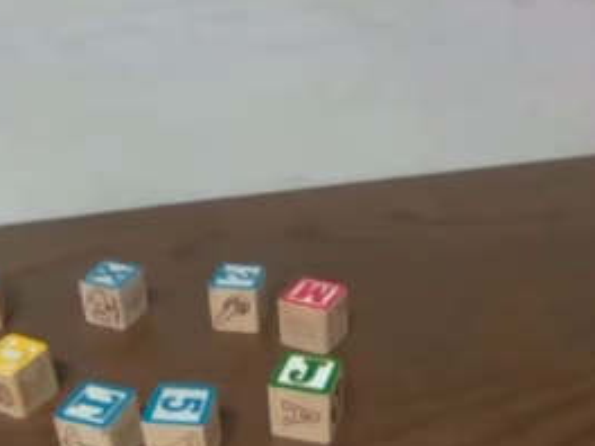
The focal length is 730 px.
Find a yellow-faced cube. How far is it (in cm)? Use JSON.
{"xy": [16, 381], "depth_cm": 37.7}
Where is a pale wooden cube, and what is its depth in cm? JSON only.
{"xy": [316, 300], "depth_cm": 40.6}
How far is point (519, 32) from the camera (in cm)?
57.8
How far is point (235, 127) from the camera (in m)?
0.60
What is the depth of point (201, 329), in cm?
44.8
